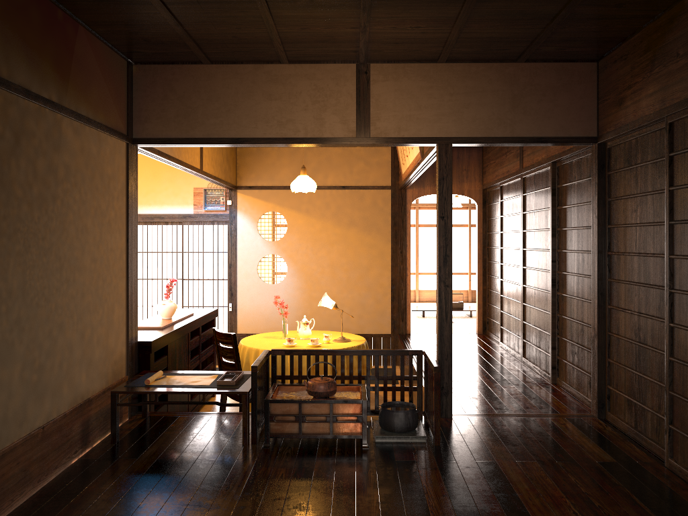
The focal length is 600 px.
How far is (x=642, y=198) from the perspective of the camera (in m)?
3.81

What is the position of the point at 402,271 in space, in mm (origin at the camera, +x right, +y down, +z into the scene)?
(804, 420, 8239)

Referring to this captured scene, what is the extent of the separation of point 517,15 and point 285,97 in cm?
172

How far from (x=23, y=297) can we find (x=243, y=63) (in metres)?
2.29

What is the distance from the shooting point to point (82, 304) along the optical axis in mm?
3615

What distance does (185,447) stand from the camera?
3726mm

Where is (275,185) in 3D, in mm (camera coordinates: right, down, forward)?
(-948, -764, 8278)

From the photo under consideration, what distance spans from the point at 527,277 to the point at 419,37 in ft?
10.5

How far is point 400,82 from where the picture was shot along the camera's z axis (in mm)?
4368

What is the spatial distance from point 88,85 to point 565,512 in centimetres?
358

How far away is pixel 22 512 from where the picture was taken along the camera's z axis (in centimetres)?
283

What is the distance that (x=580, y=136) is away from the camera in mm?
4337

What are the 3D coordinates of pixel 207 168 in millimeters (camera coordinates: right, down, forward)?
(-1527, -802, 6651)

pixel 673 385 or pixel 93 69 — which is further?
pixel 93 69

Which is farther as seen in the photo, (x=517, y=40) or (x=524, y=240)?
(x=524, y=240)

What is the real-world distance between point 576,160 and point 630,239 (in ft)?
3.81

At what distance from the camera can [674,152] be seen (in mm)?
3307

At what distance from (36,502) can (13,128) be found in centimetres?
184

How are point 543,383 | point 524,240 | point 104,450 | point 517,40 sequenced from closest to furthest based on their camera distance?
1. point 104,450
2. point 517,40
3. point 543,383
4. point 524,240

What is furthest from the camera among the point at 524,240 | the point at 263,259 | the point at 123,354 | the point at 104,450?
the point at 263,259

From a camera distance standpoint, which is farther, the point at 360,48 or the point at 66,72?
the point at 360,48

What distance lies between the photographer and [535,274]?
592cm

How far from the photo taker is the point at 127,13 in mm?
3447
